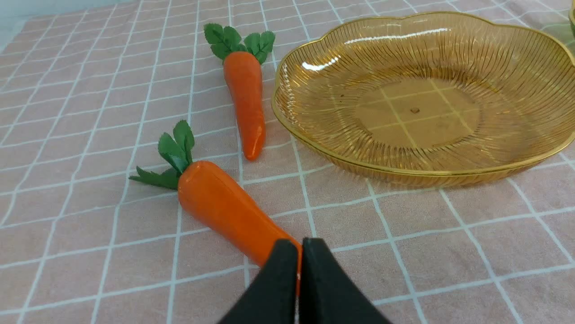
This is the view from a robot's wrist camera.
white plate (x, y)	No white plate in this image.
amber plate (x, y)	(404,173)
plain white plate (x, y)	Plain white plate not found.
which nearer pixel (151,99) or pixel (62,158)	Pixel (62,158).
